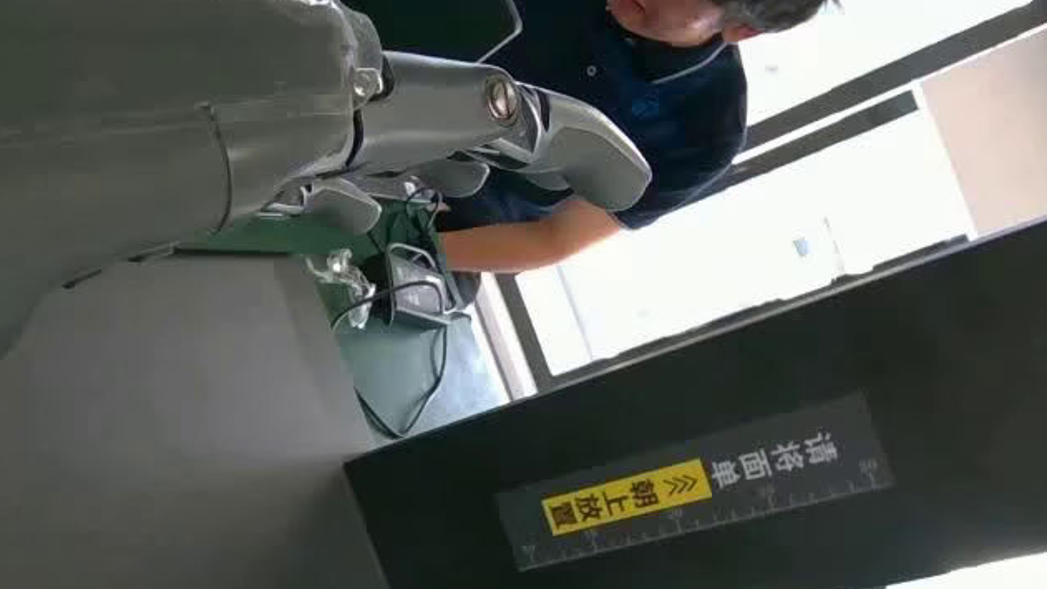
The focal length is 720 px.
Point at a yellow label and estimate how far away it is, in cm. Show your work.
Location: (667, 488)
Endpoints: (546, 519), (706, 477)
Size in the image = sqrt((706 - 546)^2 + (519 - 477)^2) = 165 px
Physical size: about 8.9 cm
Depth = focal length * physical size / size in the image = 720 * 8.9 / 165 = 38.8 cm
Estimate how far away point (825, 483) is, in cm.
34.5
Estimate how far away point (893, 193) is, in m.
2.289
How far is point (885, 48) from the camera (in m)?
2.203
